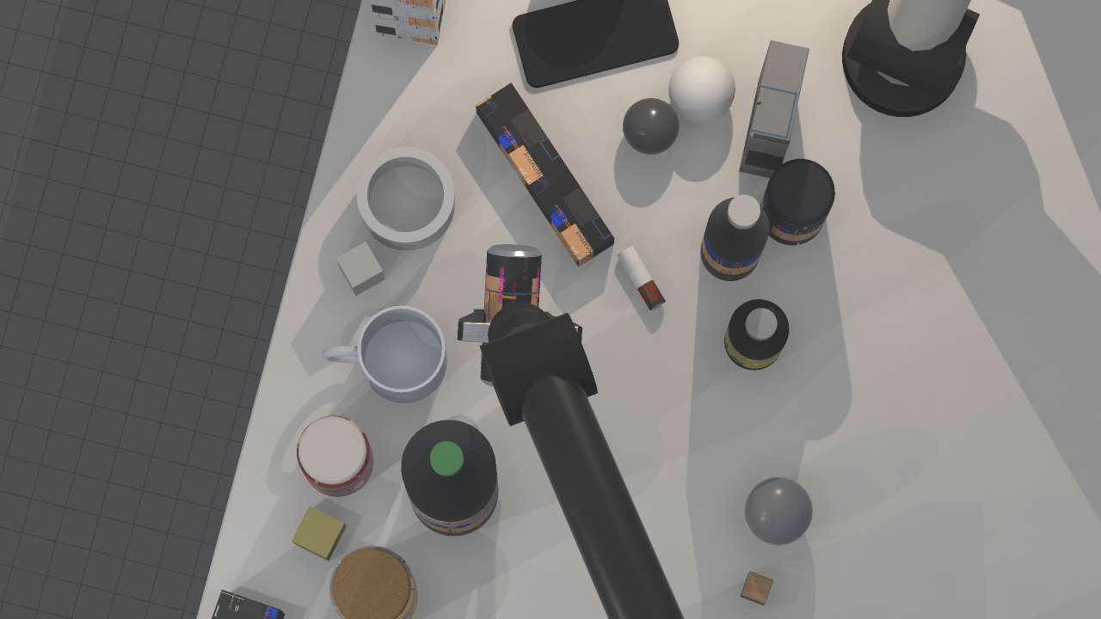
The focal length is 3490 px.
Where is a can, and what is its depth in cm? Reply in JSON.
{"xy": [797, 201], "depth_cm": 337.9}
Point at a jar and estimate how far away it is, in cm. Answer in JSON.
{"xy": [335, 456], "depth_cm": 334.9}
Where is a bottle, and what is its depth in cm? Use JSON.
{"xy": [756, 334], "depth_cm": 336.1}
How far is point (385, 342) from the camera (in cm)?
347.5
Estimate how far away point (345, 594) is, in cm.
330.8
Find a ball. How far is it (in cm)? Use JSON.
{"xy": [778, 511], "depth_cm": 338.9}
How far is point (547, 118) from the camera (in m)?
3.514
